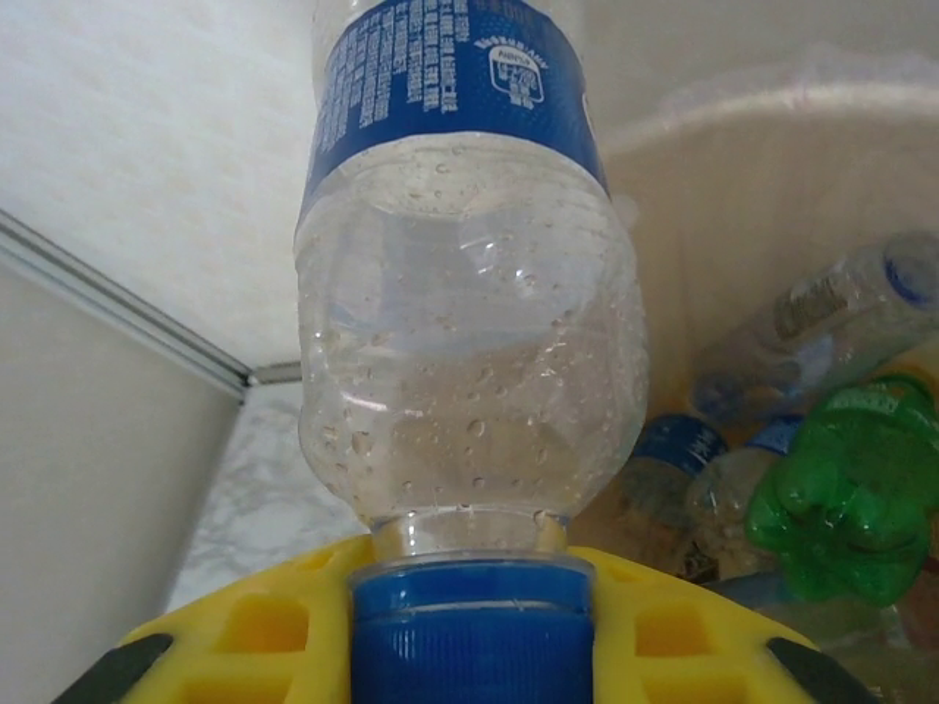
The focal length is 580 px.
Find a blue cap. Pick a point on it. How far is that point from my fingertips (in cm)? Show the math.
Where the fingertips would meet: at (472, 579), depth: about 9.3 cm
Blue cap: at (493, 631), depth: about 5.9 cm
Forward = object depth - fingertip depth = 5.9 - 9.3 = -3.4 cm
Right of the fingertips: about 0.2 cm
Down from the fingertips: about -0.8 cm
Total distance = sqrt(forward^2 + right^2 + down^2) = sqrt((-3.4)^2 + 0.2^2 + (-0.8)^2) = 3.5 cm
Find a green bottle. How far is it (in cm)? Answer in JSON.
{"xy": [842, 506], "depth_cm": 21.7}
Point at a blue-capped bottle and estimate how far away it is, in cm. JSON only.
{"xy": [474, 326], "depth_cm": 7.0}
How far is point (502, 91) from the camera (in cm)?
8.6
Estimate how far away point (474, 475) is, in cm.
6.8
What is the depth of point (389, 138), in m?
0.082
